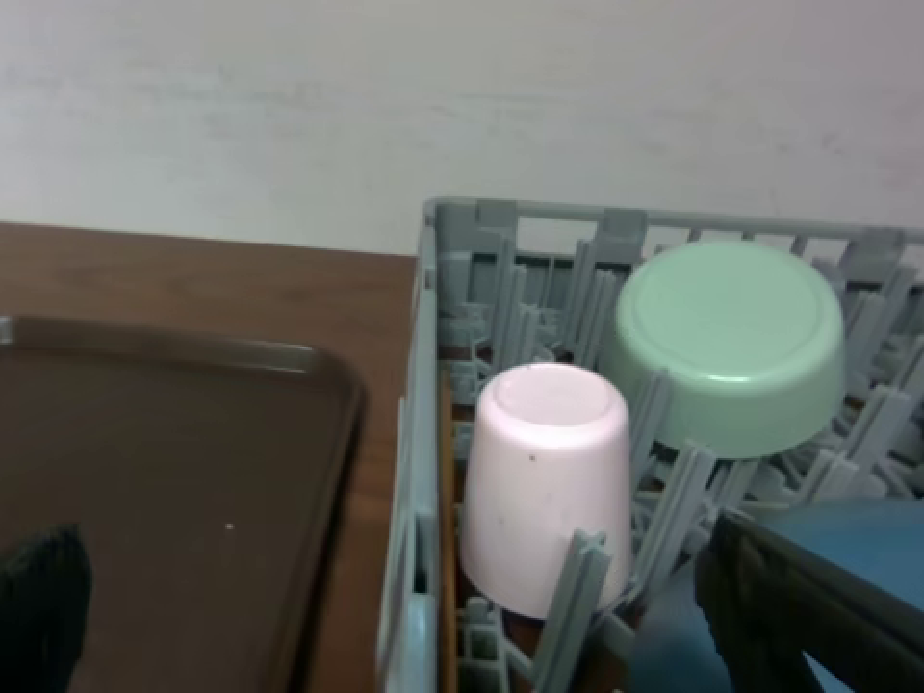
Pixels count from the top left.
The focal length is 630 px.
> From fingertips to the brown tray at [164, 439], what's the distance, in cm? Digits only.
30.1
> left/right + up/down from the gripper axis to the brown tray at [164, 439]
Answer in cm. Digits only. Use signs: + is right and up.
[-13.0, -13.3]
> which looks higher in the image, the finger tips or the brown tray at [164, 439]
the brown tray at [164, 439]
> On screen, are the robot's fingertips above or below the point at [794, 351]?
below
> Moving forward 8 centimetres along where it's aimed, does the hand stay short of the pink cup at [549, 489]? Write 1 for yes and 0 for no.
1
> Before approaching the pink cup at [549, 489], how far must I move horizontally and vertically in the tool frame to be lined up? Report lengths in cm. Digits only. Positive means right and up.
[6.0, -7.2]
